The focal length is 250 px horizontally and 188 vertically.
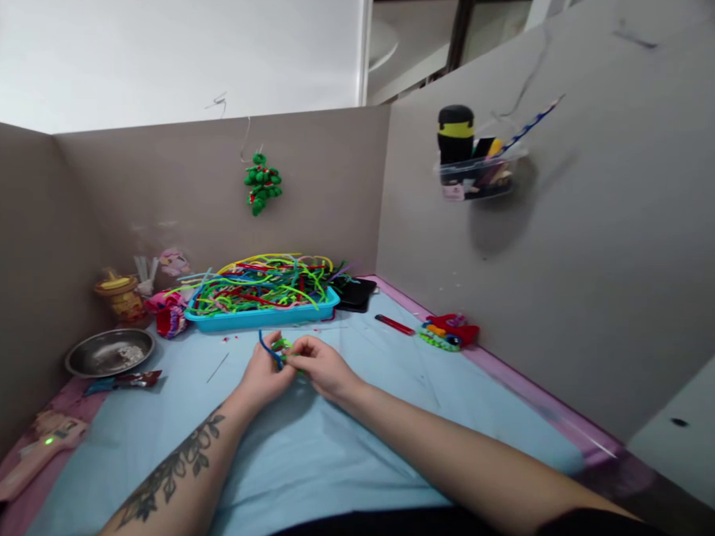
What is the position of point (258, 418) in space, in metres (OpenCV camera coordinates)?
(-0.137, 0.291, 0.342)

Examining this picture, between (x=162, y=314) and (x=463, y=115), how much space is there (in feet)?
2.299

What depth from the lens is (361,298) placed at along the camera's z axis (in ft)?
2.368

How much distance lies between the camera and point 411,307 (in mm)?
718

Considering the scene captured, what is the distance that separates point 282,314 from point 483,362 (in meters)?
0.379

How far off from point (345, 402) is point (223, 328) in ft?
1.093

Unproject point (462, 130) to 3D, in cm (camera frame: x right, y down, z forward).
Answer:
(11.9, -22.2, 35.9)

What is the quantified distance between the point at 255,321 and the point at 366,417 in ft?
1.036

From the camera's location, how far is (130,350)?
414 mm

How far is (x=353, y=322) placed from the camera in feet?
1.999

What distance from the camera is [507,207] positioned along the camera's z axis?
0.465 m

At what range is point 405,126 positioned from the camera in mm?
623

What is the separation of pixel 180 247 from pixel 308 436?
59.5 centimetres

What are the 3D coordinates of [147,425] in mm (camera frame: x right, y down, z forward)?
(-293, 311, 291)

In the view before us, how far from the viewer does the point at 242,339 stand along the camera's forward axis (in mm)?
512

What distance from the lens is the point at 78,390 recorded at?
0.309m

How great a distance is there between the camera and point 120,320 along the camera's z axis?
1.482ft

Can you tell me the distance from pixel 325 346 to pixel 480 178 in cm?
38.6
